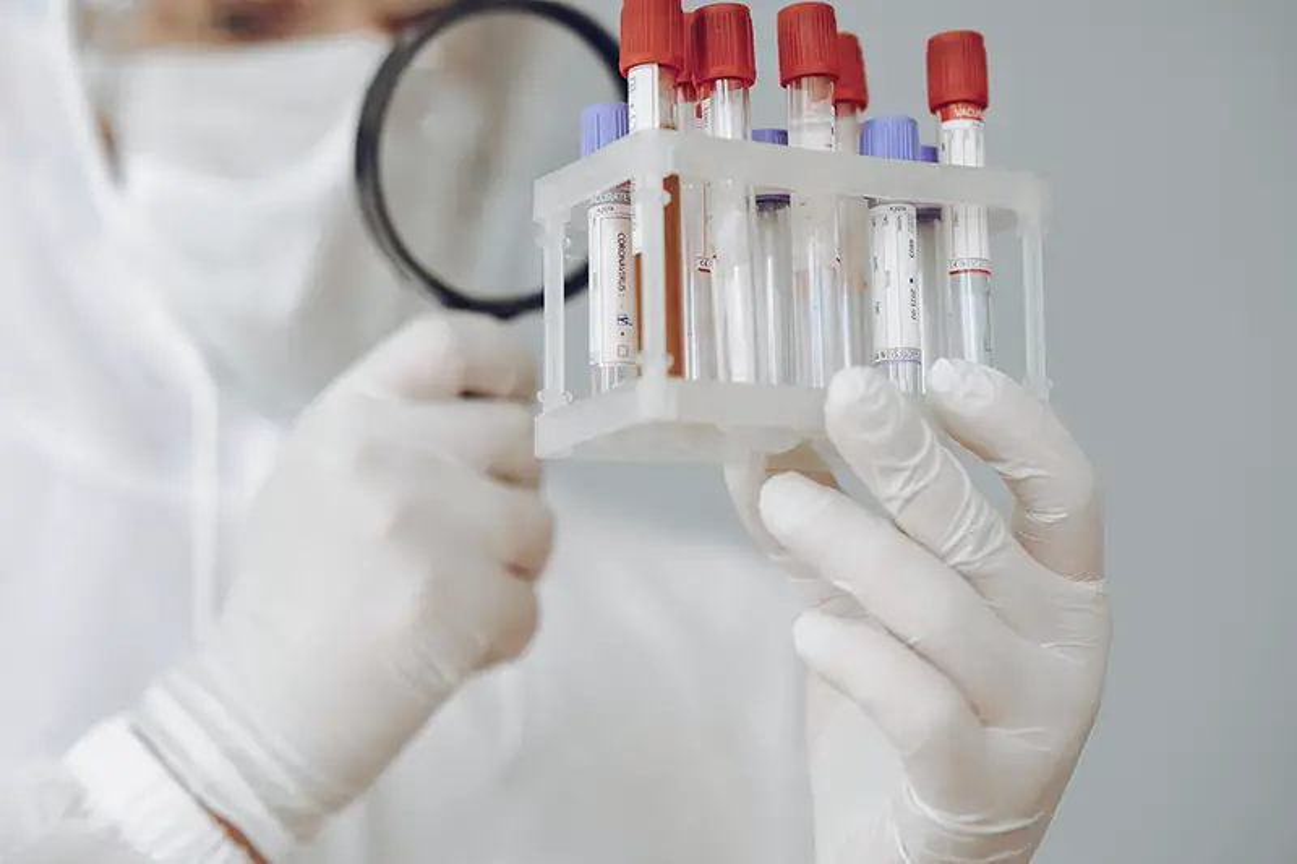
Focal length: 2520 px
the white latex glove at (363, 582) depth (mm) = 787
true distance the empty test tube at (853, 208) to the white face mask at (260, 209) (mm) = 209
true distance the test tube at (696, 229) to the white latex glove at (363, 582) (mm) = 158
